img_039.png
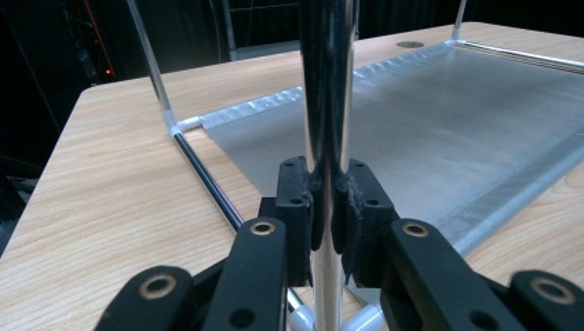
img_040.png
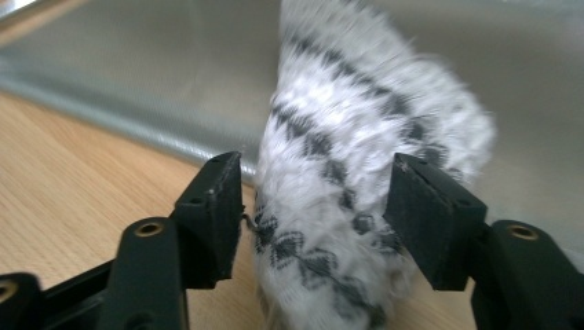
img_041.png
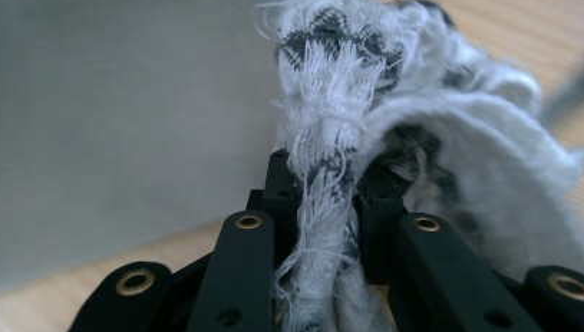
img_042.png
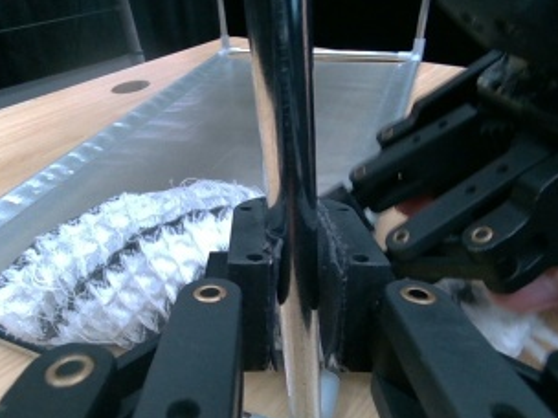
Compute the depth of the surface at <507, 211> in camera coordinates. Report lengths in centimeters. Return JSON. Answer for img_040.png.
{"answer_cm": 12.8}
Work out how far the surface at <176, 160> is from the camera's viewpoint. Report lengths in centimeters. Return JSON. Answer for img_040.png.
{"answer_cm": 14.6}
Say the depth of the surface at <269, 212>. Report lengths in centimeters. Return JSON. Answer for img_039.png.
{"answer_cm": 8.5}
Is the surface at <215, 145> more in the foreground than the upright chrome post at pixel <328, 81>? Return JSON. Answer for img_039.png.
{"answer": false}
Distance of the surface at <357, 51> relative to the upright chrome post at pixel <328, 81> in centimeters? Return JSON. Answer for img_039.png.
{"answer_cm": 51.6}
